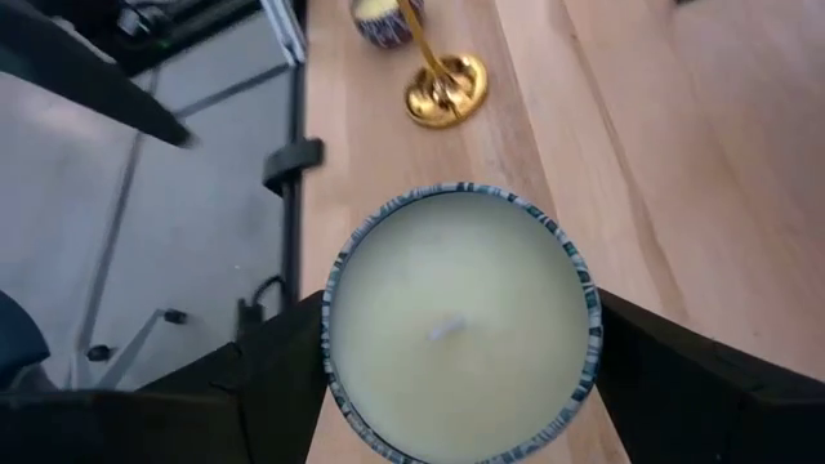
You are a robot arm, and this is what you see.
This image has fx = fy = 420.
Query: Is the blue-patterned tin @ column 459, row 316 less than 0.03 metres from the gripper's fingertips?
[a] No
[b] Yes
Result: b
